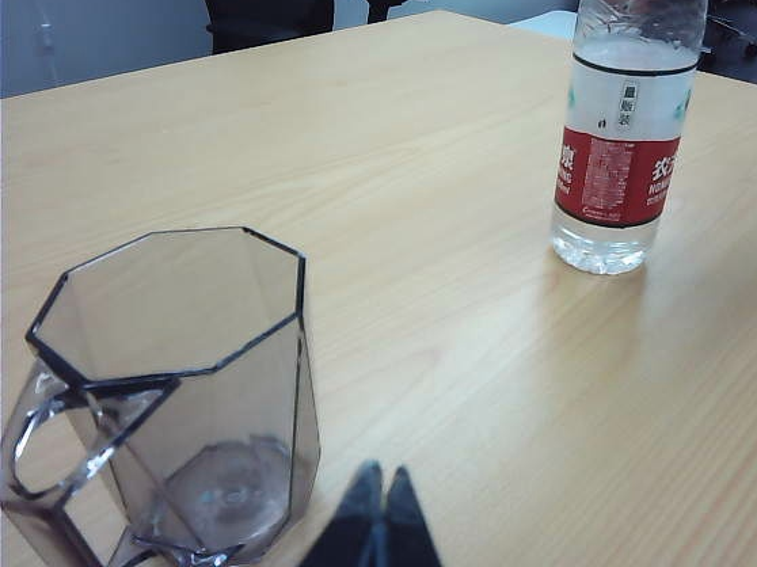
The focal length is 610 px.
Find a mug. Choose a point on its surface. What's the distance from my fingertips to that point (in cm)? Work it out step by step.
Where the fingertips would meet: pixel (385, 489), depth: about 9.5 cm
Mug: pixel (168, 389), depth: about 16.0 cm
Forward = object depth - fingertip depth = 16.0 - 9.5 = 6.5 cm
Right of the fingertips: about -6.2 cm
Down from the fingertips: about 0.0 cm
Straight-line distance = sqrt(forward^2 + right^2 + down^2) = sqrt(6.5^2 + (-6.2)^2 + 0.0^2) = 9.0 cm
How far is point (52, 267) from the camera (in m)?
0.378
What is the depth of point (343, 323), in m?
0.340
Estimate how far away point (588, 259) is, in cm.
37.9
